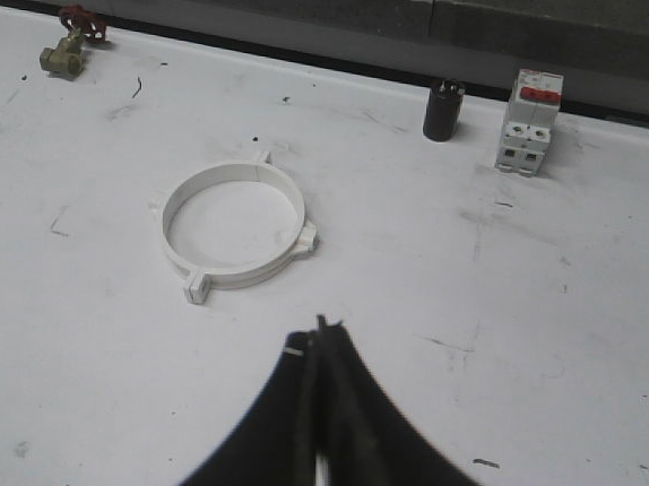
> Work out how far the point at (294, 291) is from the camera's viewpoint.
It's about 16.7in away.
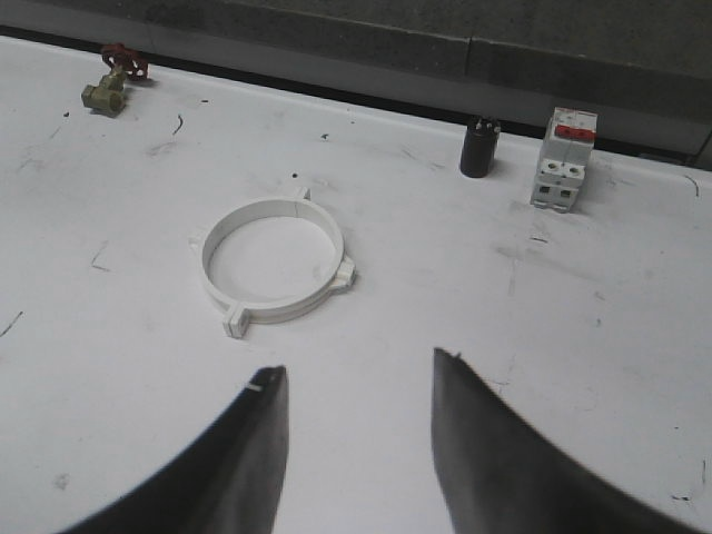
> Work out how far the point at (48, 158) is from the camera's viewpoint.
It's about 21.6in away.
